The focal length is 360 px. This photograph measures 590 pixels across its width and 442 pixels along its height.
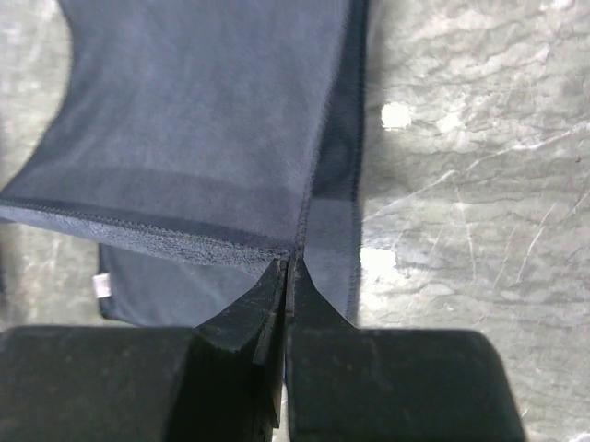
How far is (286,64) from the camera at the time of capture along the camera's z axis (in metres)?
0.250

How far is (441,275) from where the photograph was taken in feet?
0.760

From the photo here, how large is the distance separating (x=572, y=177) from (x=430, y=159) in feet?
0.242

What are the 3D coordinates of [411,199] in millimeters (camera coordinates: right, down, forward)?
(70, -13, 233)

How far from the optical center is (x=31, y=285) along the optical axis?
48.2 centimetres

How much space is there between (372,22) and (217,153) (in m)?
0.142

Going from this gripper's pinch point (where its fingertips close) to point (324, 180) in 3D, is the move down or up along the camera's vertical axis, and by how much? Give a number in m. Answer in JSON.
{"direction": "up", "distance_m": 0.045}

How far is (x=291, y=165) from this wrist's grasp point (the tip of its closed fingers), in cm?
11.5

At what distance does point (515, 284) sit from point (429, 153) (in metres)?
0.094

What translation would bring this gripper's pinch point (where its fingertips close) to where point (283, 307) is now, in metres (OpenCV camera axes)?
(0.000, 0.005, -0.054)

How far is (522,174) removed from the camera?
20.3cm

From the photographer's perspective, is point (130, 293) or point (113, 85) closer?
point (113, 85)

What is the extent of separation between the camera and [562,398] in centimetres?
20.9

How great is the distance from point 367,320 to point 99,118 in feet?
1.008

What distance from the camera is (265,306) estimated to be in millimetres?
92

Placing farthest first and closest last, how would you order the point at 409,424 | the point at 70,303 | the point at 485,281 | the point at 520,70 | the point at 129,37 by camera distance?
the point at 70,303, the point at 129,37, the point at 485,281, the point at 520,70, the point at 409,424

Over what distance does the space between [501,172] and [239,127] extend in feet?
0.589

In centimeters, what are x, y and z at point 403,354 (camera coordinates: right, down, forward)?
(0.9, 1.2, 3.2)

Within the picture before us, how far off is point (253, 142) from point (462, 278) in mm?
169

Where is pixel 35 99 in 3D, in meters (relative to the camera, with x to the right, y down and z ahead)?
(-0.308, -0.138, 0.413)

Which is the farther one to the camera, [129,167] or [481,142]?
[129,167]

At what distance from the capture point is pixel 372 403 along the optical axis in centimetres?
3.0

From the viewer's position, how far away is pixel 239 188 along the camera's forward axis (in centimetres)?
26.4

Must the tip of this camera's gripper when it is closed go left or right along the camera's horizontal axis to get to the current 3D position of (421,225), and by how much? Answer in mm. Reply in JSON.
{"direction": "right", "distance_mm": 82}

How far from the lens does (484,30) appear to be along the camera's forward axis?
0.660 feet

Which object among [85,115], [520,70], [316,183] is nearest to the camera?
[520,70]
